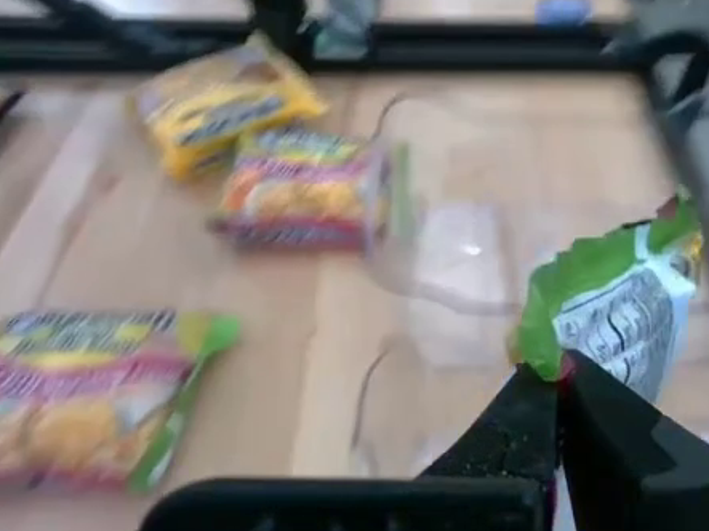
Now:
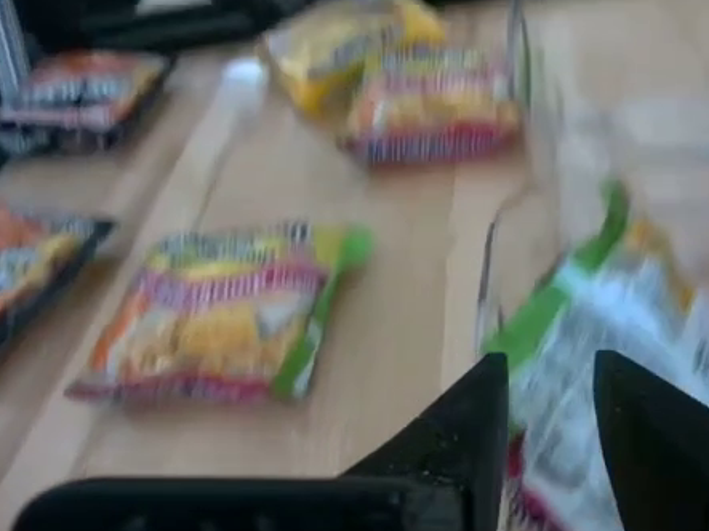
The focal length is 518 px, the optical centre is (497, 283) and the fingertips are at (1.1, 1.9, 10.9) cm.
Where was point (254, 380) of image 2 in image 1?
[110, 475]
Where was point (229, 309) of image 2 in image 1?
[87, 404]
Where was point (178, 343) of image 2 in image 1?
[28, 438]
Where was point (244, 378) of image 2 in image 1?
[99, 473]
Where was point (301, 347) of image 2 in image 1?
[161, 440]
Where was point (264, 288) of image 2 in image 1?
[125, 381]
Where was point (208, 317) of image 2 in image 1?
[64, 412]
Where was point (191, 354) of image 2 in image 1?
[43, 450]
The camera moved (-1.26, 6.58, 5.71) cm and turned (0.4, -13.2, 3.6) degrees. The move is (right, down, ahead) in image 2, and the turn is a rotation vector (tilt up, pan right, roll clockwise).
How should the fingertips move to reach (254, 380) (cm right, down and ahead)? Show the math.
In image 1: (110, 475)
Lens distortion: small
Corrected for the turn = (110, 475) rotated by (-0.4, 13.2, -3.6) degrees = (281, 473)
Disparity in y = 473 - 380 = 93 px
Pixels from centre = 473 - 283 = 190 px
Depth = (focal length * move down - pixels from centre * move ahead) / disparity = (518 * 6.58 - 190 * 5.71) / 93 = (3408.44 - 1084.9) / 93 = 2323.54 / 93 = 25.0 cm
Right of the camera = (x - centre x) * depth / focal length = (254 - 497) * 25.0 / 518 = -11.7 cm
Down from the camera = (y - centre y) * depth / focal length = (380 - 283) * 25.0 / 518 = 4.7 cm
Offset = (right, down, depth) - fingertips = (-11.7, 4.7, 25.0) - (1.1, 1.9, 10.9) = (-12.8, 2.8, 14.1) cm
Would closing now pinch that exact spot? no
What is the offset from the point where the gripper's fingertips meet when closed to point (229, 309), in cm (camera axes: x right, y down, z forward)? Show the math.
In image 1: (87, 404)
Lens distortion: small
Corrected for the turn = (87, 404) rotated by (-0.4, 13.2, -3.6) degrees = (260, 410)
Disparity in y = 410 - 309 = 101 px
Pixels from centre = 410 - 283 = 127 px
Depth = (focal length * move down - pixels from centre * move ahead) / disparity = (518 * 6.58 - 127 * 5.71) / 101 = (3408.44 - 725.17) / 101 = 2683.27 / 101 = 26.6 cm
Right of the camera = (x - centre x) * depth / focal length = (229 - 497) * 26.6 / 518 = -13.8 cm
Down from the camera = (y - centre y) * depth / focal length = (309 - 283) * 26.6 / 518 = 1.3 cm
Offset = (right, down, depth) - fingertips = (-13.8, 1.3, 26.6) - (1.1, 1.9, 10.9) = (-14.9, -0.6, 15.7) cm
Would closing now pinch that exact spot? no
